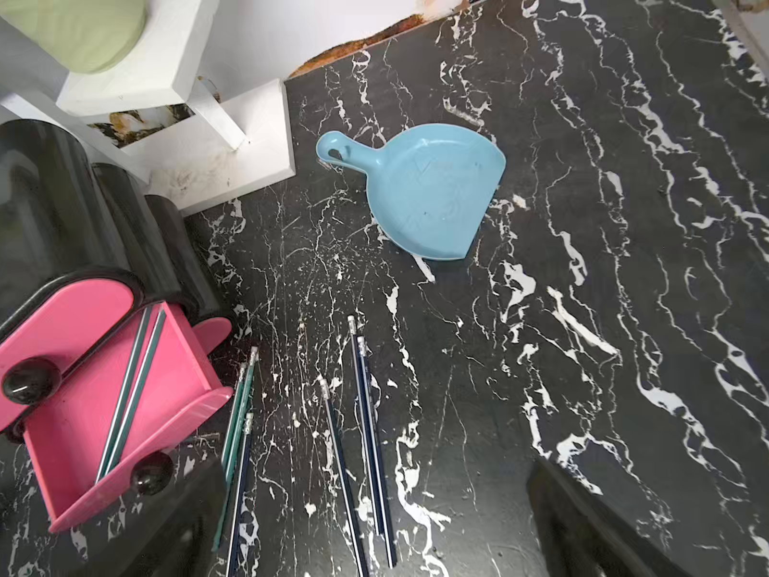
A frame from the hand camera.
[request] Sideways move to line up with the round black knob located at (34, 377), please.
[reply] 25.1 centimetres left to line up with the round black knob located at (34, 377).
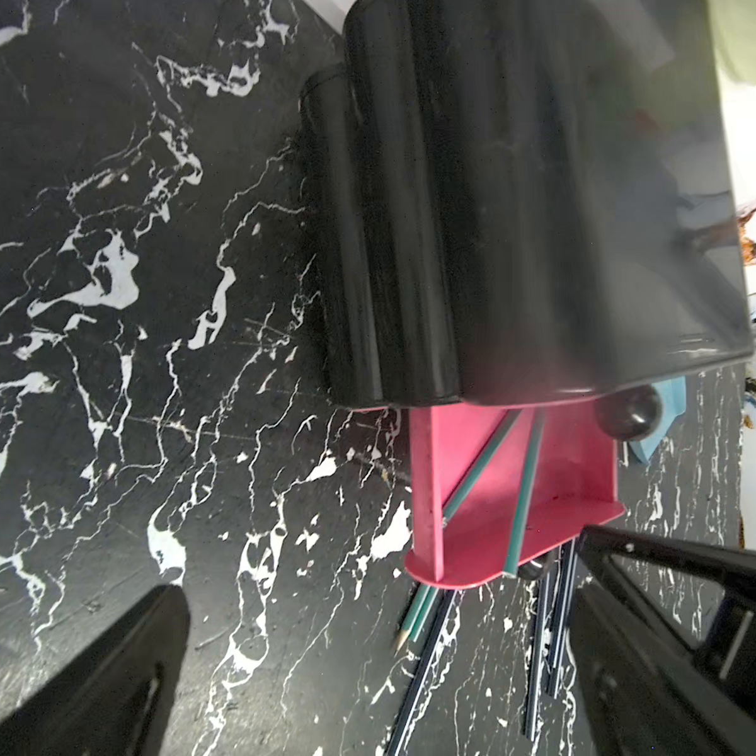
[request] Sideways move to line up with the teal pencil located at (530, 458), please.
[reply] 9.6 centimetres right to line up with the teal pencil located at (530, 458).
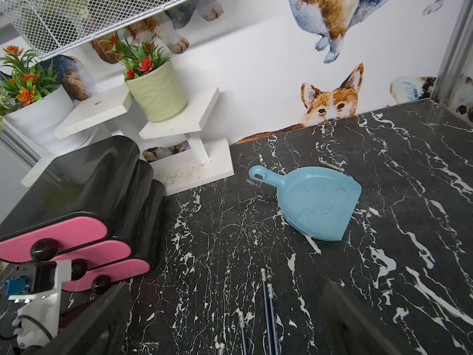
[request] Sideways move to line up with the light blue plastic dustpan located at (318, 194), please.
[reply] 17.2 centimetres right to line up with the light blue plastic dustpan located at (318, 194).
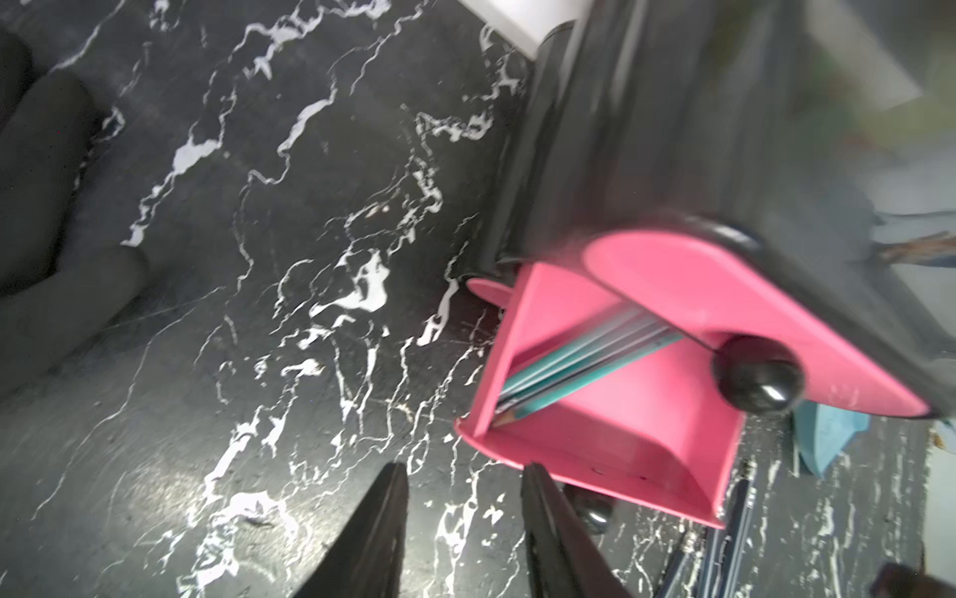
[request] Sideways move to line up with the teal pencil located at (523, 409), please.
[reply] 3.0 centimetres right to line up with the teal pencil located at (523, 409).
